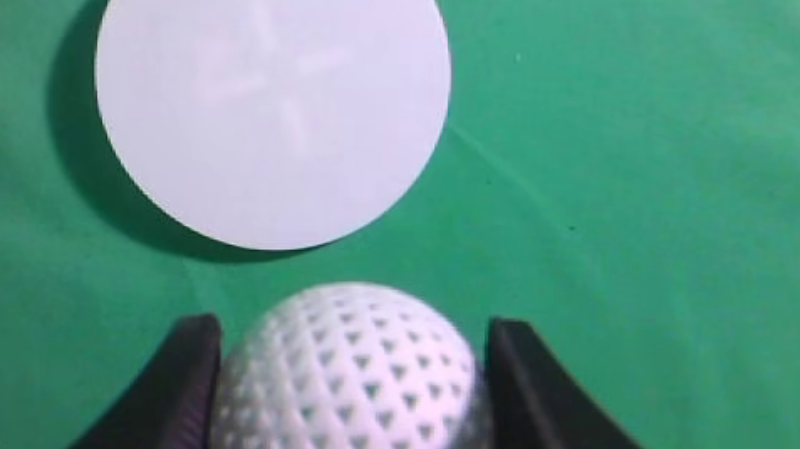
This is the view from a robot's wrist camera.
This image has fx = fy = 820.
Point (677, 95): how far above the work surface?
0.0 centimeters
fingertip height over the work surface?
16.2 centimeters
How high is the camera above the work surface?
28.2 centimeters
